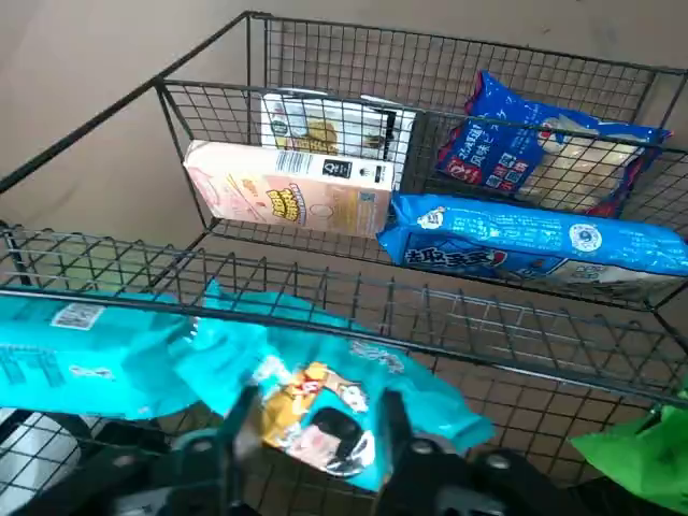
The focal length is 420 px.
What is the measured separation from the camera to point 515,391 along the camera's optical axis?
0.615m

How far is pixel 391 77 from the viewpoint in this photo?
44.4 cm

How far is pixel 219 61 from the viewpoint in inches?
18.37

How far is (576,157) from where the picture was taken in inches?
15.80

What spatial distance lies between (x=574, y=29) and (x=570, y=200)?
0.540 ft

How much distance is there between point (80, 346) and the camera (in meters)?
0.152

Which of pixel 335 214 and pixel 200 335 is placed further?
pixel 335 214

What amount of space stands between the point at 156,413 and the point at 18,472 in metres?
0.419

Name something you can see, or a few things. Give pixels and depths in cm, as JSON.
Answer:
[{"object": "white packet", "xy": [321, 124], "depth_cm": 42.2}, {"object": "pink box", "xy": [284, 198], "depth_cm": 32.4}, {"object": "green bag", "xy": [633, 450], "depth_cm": 14.9}]

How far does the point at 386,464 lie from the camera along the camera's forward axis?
119 mm

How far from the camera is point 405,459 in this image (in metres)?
0.101

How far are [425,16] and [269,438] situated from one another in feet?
1.384

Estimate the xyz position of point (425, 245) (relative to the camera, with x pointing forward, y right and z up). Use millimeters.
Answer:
(316, 60, 11)

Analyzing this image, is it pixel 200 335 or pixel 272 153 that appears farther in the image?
pixel 272 153

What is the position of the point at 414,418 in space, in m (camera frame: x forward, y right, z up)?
(0.145, 0.024, -0.055)

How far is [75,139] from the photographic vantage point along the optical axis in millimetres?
202

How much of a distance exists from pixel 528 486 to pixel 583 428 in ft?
2.183

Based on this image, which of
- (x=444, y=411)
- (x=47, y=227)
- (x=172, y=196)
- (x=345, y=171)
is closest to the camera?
(x=444, y=411)
